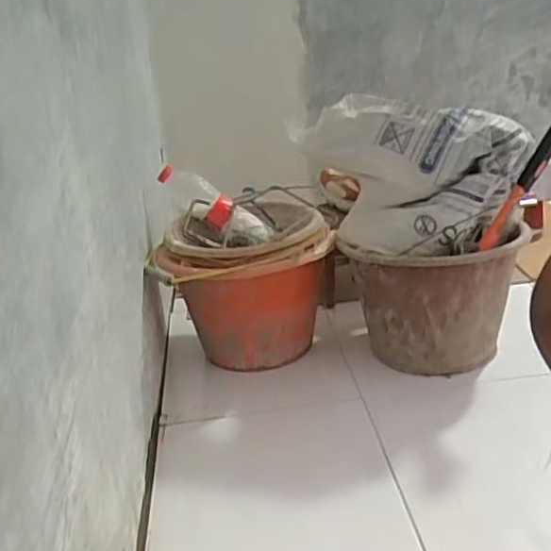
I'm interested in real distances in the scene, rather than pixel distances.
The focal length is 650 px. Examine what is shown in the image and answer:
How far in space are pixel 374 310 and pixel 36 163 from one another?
25.11 inches

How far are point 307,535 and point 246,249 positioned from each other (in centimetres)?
43.1

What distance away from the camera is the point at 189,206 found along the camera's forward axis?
1175 mm

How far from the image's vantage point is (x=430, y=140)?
3.032 ft

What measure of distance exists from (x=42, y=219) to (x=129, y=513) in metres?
0.354

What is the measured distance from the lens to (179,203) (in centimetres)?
118.0

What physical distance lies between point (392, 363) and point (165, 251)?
0.407 meters

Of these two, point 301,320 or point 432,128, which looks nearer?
point 432,128

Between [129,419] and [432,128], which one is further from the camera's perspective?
[432,128]

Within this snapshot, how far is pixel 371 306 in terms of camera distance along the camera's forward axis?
103.0 cm

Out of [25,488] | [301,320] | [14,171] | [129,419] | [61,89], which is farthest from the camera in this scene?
[301,320]

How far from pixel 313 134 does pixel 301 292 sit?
0.247 meters

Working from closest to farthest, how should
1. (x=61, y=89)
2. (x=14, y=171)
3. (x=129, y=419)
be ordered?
(x=14, y=171) < (x=61, y=89) < (x=129, y=419)

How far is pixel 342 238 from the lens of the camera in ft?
3.401

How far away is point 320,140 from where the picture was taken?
0.988m

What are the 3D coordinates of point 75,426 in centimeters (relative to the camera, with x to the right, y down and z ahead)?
(-16.8, 12.7, 55.0)

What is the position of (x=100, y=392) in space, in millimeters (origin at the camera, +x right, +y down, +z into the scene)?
(-171, 114, 641)

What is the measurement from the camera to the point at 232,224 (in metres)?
1.171

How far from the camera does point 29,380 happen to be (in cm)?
44.5

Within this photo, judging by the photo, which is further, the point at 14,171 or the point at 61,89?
the point at 61,89

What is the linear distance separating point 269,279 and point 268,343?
0.465 ft

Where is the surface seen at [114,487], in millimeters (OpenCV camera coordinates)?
(-162, 214, 661)

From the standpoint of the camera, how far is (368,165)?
932 millimetres
